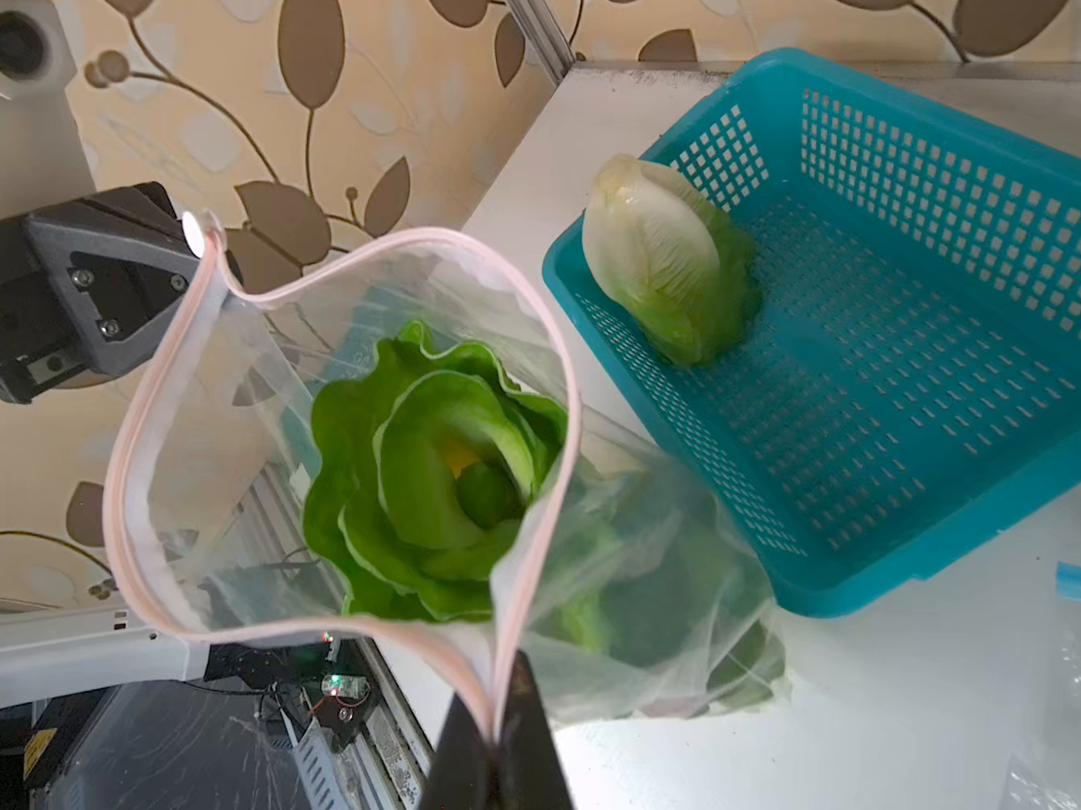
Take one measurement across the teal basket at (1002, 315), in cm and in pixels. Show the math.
True size ≈ 36.5 cm
Edge pixels: (747, 65), (1069, 488)
Size in pixels = √((1069 - 747)² + (488 - 65)²) = 532 px
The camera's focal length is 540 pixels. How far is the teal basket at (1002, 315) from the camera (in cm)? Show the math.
Distance = focal length × true size / size in pixels = 540 × 36.5 / 532 = 37.0 cm
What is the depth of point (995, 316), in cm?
37.0
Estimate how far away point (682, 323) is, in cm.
44.2
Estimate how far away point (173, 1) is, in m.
0.571
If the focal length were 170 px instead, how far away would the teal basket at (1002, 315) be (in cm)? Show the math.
Distance = focal length × true size / size in pixels = 170 × 36.5 / 532 = 11.7 cm
